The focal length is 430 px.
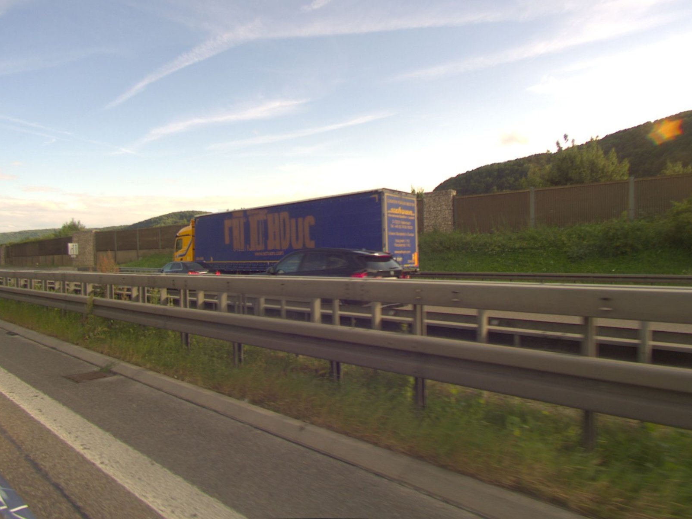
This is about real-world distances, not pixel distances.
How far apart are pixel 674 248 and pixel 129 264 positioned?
57.2 metres

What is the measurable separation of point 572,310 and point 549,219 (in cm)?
2608

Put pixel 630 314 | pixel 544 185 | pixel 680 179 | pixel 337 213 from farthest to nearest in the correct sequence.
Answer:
pixel 544 185, pixel 680 179, pixel 337 213, pixel 630 314

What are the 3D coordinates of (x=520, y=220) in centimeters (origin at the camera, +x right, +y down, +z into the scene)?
(1089, -237, 2758)

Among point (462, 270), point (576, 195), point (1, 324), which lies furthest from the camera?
point (576, 195)

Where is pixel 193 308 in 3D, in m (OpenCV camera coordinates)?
(-2.97, 0.93, 8.28)

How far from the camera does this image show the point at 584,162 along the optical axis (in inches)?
1030

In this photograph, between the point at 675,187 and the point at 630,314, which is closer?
the point at 630,314

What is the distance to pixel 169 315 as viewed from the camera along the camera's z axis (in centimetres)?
1162

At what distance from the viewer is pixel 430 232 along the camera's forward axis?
624 inches

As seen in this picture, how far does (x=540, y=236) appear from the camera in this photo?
80.8 ft

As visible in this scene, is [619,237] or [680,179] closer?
[619,237]

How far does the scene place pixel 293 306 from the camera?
6129 mm

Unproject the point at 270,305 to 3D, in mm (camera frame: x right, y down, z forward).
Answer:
(-1289, 763, 7246)

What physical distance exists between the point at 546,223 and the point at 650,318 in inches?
1034

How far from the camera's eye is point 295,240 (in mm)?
19818

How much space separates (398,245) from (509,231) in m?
13.5

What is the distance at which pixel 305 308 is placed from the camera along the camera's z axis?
6.76 m

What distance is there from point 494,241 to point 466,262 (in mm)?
20354

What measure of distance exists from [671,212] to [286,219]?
19588 mm

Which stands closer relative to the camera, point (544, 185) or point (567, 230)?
point (567, 230)

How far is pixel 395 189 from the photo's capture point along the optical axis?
16212 mm

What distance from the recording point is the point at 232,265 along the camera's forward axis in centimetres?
2296
